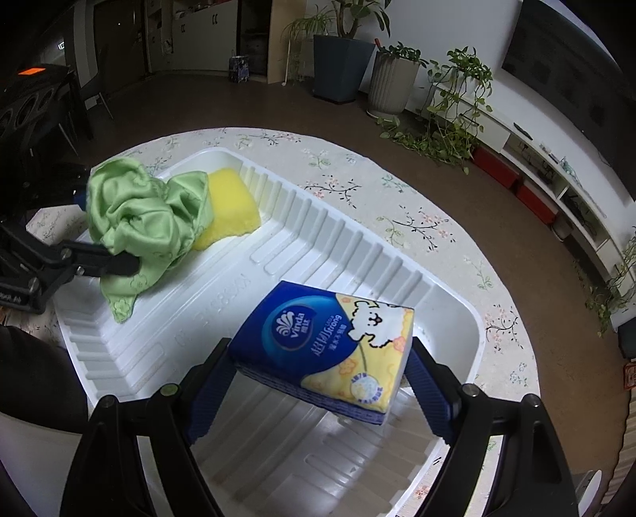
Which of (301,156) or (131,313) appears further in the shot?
(301,156)

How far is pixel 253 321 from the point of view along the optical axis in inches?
4.23

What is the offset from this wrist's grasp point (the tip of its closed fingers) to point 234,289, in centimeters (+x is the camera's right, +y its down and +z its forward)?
(-5.7, -2.8, 2.4)

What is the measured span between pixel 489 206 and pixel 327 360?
1.38 metres

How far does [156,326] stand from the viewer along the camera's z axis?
0.13m

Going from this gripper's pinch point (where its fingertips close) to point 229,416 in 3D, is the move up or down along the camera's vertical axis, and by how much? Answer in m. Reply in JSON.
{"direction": "down", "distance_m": 0.042}

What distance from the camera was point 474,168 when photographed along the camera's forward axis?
4.069 ft

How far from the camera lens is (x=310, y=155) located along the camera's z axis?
240mm

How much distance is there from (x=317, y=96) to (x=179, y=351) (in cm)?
195.2

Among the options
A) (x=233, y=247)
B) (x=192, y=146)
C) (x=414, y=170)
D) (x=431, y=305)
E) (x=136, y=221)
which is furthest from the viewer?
(x=414, y=170)

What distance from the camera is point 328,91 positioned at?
1382mm

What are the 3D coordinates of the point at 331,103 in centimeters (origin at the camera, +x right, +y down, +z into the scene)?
(9.0, -125.0, 144.3)

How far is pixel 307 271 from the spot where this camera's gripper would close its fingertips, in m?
0.06

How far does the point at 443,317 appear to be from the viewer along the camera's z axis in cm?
14.1

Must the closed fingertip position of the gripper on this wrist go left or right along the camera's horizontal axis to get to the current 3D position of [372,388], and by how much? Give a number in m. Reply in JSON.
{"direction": "right", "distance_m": 0.018}

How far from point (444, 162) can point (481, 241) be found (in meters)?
0.59

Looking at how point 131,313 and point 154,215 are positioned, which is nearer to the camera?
point 154,215

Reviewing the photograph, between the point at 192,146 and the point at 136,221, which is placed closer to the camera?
the point at 136,221

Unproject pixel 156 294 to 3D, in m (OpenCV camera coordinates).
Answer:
(-0.114, 0.013, 0.143)

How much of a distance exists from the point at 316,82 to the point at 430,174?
1.10 m

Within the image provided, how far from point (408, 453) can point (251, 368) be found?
0.09 m

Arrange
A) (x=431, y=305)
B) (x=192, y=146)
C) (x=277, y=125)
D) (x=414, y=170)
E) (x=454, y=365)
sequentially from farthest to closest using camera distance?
(x=277, y=125)
(x=414, y=170)
(x=192, y=146)
(x=431, y=305)
(x=454, y=365)

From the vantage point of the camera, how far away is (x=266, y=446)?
0.352ft

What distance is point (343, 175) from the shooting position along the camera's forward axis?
0.752 feet

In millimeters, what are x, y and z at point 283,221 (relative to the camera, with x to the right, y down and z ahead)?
(-28, -42, 185)

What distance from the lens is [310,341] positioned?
0.10m

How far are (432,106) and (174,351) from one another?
1563 mm
